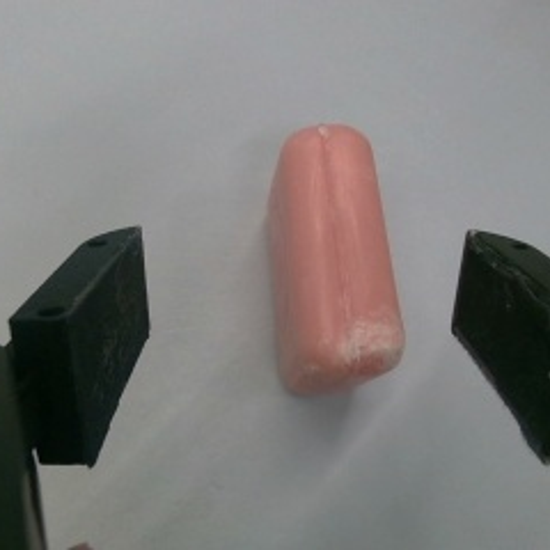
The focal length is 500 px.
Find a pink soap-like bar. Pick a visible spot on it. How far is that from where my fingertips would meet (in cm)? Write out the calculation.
Where the fingertips would meet: pixel (292, 253), depth ≈ 10.8 cm
Pink soap-like bar: pixel (333, 260), depth ≈ 13.8 cm
Forward = object depth − fingertip depth = 13.8 − 10.8 = 3.0 cm
Right of the fingertips ≈ 1.3 cm
Down from the fingertips ≈ 0.0 cm
Total distance = √(forward² + right² + down²) = √(3.0² + 1.3² + 0.0²) = 3.3 cm
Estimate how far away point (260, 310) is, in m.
0.185
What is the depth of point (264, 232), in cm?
19.6
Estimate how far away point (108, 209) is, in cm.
19.4
